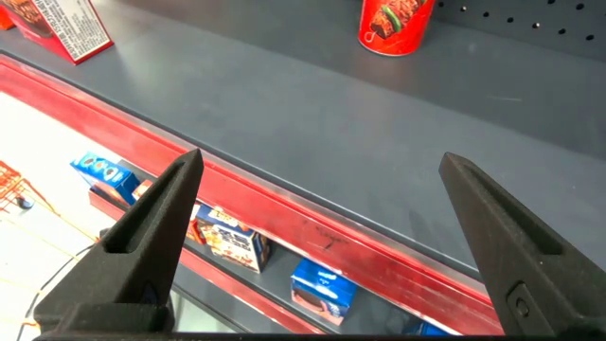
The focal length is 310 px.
(1) What's the distance to pixel [561, 219] from the camera position in millimetres? A rough figure will do. Just the number.
Solution: 179
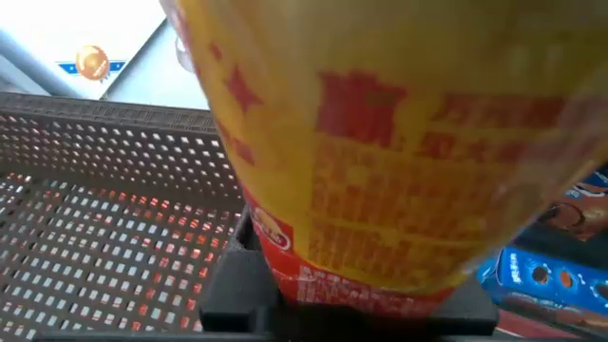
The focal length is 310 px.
(2) What's the distance to pixel [79, 177] from the camera position in millimetres? A rough figure will do. Just the number.
Solution: 259
